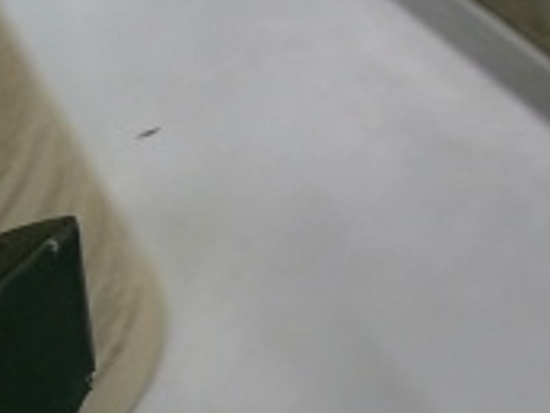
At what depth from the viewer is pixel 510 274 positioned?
0.19m

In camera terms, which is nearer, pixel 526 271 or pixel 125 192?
pixel 526 271

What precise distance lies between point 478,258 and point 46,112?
0.12m

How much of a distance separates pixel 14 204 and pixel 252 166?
0.364ft

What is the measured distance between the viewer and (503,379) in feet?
0.58

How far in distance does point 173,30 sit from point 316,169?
8.6cm

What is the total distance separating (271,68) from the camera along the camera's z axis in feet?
0.81

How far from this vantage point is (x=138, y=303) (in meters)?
0.17

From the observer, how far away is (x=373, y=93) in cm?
23.3

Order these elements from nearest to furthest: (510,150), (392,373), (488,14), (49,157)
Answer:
(49,157) < (392,373) < (510,150) < (488,14)

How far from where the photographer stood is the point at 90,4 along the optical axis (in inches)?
10.84

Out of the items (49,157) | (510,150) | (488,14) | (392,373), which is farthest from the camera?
(488,14)

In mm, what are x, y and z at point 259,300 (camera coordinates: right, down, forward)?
(-4, 27, 198)

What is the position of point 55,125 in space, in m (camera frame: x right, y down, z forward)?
(-0.041, -0.015, 0.135)

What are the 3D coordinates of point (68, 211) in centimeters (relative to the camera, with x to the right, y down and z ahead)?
(-3.8, 0.1, 13.6)

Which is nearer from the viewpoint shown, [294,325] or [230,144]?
[294,325]

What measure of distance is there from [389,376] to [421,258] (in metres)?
0.04

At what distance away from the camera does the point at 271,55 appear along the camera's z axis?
0.815ft

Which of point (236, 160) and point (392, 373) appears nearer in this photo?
point (392, 373)

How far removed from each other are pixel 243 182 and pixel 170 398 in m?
0.07

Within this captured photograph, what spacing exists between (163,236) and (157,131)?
41 mm

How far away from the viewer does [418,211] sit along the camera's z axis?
0.21 metres

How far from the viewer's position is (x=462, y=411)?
17.3 cm
